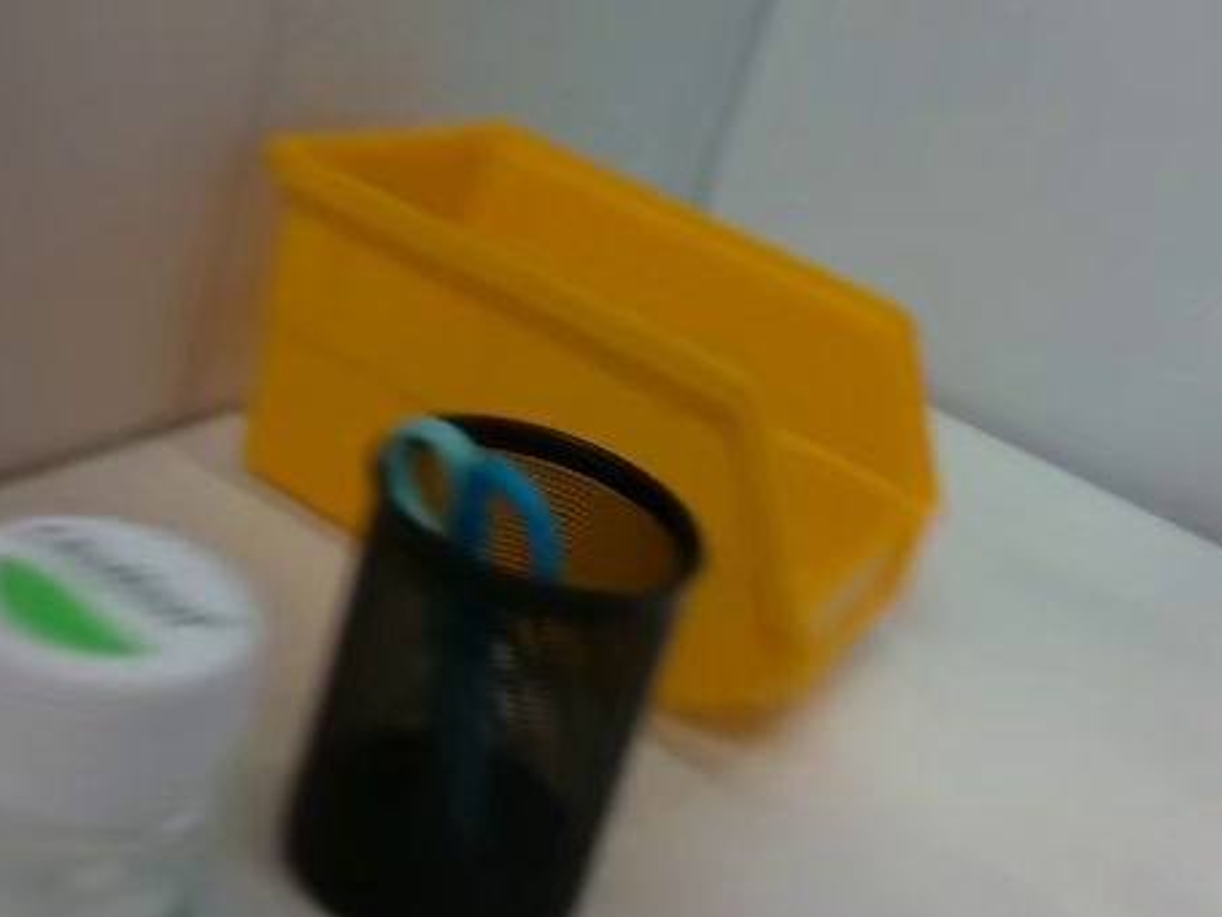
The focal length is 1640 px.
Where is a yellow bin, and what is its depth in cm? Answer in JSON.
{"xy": [465, 271], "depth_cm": 50.5}
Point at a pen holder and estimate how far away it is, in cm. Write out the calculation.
Pixel: (484, 702)
Edges: (338, 639), (627, 745)
Size in the image = sqrt((627 - 338)**2 + (745 - 639)**2) = 308 px
Actual size ~ 7.2 cm
Depth = focal length * actual size / size in the image = 1640 * 7.2 / 308 = 38.3 cm
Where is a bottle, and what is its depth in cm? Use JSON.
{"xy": [87, 648], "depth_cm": 15.7}
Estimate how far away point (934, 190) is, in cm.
88.3
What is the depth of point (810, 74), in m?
0.899
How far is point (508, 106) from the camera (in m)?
0.706
